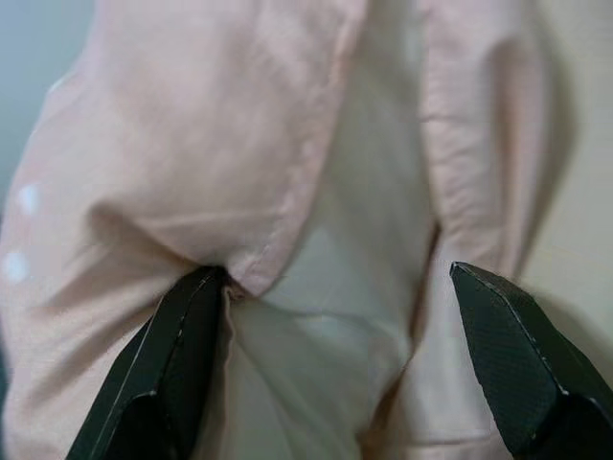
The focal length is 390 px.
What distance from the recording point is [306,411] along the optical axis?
0.335 feet

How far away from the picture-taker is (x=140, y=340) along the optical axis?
0.253 ft

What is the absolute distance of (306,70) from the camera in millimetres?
100

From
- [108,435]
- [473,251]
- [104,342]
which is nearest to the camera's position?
[108,435]

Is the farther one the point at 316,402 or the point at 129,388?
the point at 316,402

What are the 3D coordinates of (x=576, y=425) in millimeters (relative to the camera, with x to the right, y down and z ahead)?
(46, 34, 67)

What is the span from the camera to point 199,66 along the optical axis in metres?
0.09

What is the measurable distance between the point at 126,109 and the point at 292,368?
76mm

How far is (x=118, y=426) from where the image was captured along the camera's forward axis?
6.3 centimetres

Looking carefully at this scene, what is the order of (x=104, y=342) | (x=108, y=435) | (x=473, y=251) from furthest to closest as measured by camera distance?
(x=473, y=251)
(x=104, y=342)
(x=108, y=435)

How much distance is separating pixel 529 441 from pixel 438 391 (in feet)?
0.13

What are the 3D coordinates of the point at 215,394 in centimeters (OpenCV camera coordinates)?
(-2.1, 4.0, 9.1)

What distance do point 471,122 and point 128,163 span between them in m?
0.10

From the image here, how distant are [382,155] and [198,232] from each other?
58 mm

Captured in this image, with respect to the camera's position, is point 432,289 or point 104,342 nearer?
point 104,342

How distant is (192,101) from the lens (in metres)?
0.09

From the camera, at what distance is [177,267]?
0.313 feet

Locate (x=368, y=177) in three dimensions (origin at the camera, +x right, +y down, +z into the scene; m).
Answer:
(0.017, -0.014, 0.110)

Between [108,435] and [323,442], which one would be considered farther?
[323,442]

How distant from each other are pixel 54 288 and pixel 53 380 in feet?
0.07

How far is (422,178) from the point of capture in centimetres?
11.8

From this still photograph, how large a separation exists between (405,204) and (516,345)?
0.05 m

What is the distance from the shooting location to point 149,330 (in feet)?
0.26
